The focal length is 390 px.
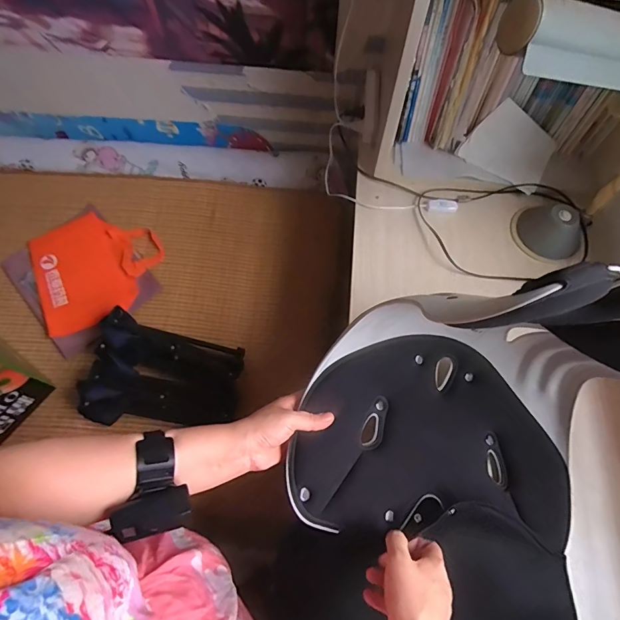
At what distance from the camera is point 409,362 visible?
57.4 centimetres

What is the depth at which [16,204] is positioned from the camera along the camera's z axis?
3.699 feet

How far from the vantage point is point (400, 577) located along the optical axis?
370 millimetres

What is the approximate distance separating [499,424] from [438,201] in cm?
43.6

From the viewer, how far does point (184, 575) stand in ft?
1.34

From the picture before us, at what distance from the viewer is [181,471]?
400 mm

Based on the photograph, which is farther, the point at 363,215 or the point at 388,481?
the point at 363,215

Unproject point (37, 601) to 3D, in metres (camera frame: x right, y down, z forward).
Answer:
(-0.154, 0.164, 0.217)

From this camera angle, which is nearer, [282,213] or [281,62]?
[281,62]

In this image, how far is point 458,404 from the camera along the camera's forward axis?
1.934 feet

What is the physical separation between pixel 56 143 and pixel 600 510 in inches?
59.92

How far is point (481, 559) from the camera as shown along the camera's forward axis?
52.7cm

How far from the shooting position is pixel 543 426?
59.3cm

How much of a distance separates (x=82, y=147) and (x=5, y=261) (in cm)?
39.1

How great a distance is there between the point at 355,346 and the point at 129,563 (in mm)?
345

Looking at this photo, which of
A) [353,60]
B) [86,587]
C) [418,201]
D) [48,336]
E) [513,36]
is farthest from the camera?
[48,336]

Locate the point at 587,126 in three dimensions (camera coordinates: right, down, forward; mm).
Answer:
(546, -361, 760)

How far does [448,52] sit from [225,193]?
68.5 cm

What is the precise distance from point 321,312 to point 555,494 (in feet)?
2.08

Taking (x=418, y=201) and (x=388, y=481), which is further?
(x=418, y=201)

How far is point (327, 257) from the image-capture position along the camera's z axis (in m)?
1.06

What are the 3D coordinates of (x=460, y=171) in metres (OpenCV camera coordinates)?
(0.308, -0.284, 0.788)

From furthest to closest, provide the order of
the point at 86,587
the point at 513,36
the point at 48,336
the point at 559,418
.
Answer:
the point at 48,336 > the point at 559,418 > the point at 513,36 > the point at 86,587
